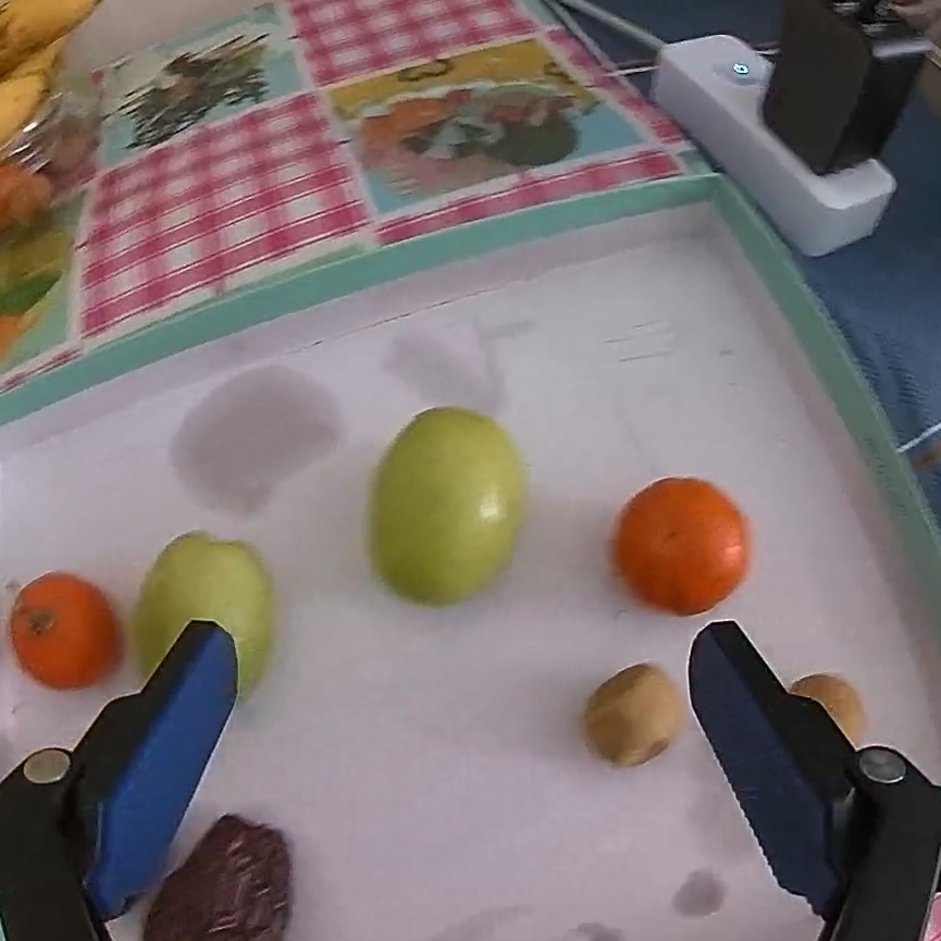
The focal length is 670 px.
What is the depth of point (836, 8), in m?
0.158
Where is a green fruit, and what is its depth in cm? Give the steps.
Position in the image: (446, 496)
Edge pixels: (434, 605), (459, 408)
Span in the image = sqrt((459 - 434)**2 + (605 - 408)**2) = 199 px
Real span ~ 4.9 cm
Depth = focal length * real span / span in the image = 670 * 4.9 / 199 = 16.5 cm
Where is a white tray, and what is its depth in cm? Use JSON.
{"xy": [494, 894], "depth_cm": 14.7}
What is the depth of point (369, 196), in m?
0.240
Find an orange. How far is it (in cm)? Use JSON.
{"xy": [681, 546], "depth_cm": 15.3}
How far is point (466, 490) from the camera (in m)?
0.155
